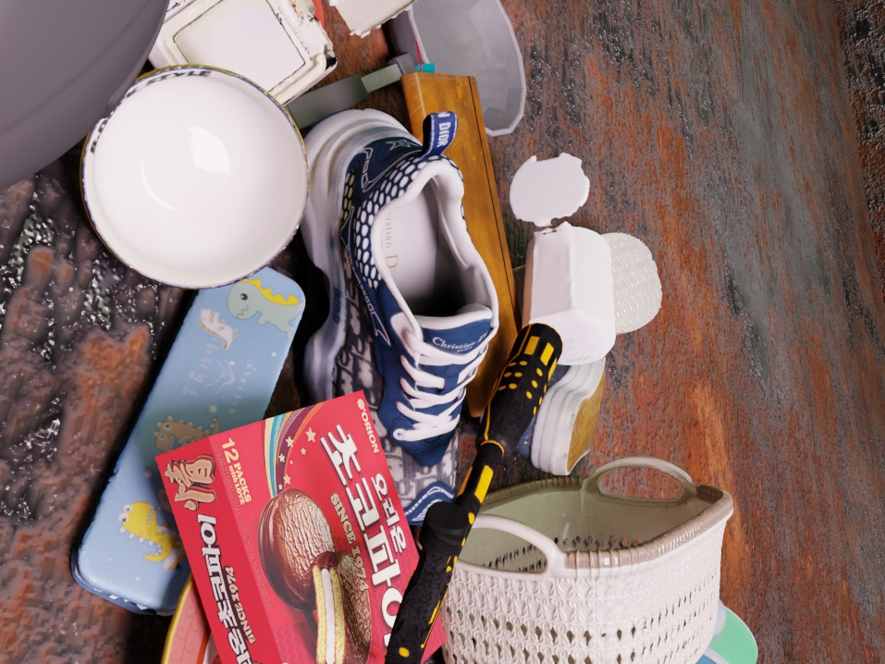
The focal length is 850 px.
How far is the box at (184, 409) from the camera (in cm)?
46.4
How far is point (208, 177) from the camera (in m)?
0.43
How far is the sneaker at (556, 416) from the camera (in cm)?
73.8
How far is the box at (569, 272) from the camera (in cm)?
72.0
